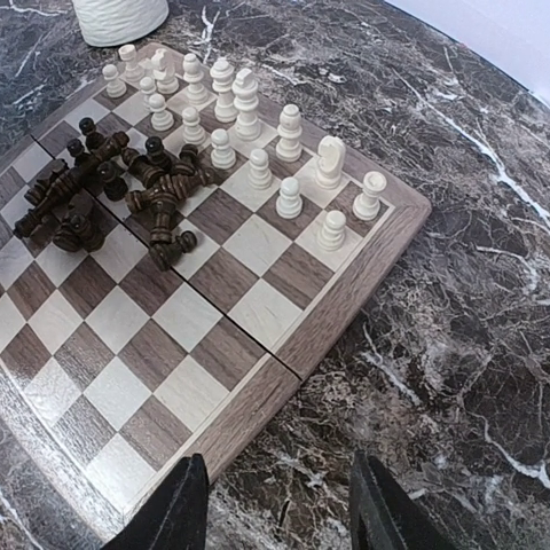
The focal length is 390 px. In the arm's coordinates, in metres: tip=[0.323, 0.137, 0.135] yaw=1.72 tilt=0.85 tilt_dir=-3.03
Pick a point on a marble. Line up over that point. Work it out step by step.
Marble: pixel (489, 372)
Where the gripper would land: (271, 452)
Gap right in the image ≈ 0.142 m
Gap up in the image ≈ 0.040 m
Image right, in the arm's axes = (cos(yaw), sin(yaw)) = (cos(1.72), sin(1.72)) = (-0.149, 0.989)
Image up, in the arm's axes = (-sin(yaw), cos(yaw)) = (-0.989, -0.149)
Move = gap right * image right + gap up * image up = 0.142 * (-0.149, 0.989) + 0.040 * (-0.989, -0.149) = (-0.061, 0.134) m
Target = tip + move = (0.323, 0.137) + (-0.061, 0.134) = (0.262, 0.271) m
Distance to move = sqrt((-0.061)^2 + 0.134^2) = 0.147 m
Lined up before the move (within 0.02 m)? 0.147 >= 0.02, so no
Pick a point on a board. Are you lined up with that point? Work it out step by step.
Board: pixel (123, 367)
Where the gripper would land: (271, 452)
Gap right in the image ≈ -0.082 m
Gap up in the image ≈ 0.045 m
Image right, in the arm's axes = (cos(yaw), sin(yaw)) = (cos(1.72), sin(1.72)) = (-0.149, 0.989)
Image up, in the arm's axes = (-sin(yaw), cos(yaw)) = (-0.989, -0.149)
Move = gap right * image right + gap up * image up = -0.082 * (-0.149, 0.989) + 0.045 * (-0.989, -0.149) = (-0.032, -0.088) m
Target = tip + move = (0.323, 0.137) + (-0.032, -0.088) = (0.291, 0.049) m
Distance to move = sqrt((-0.032)^2 + (-0.088)^2) = 0.094 m
Lined up (within 0.02 m)? 0.094 >= 0.02, so no
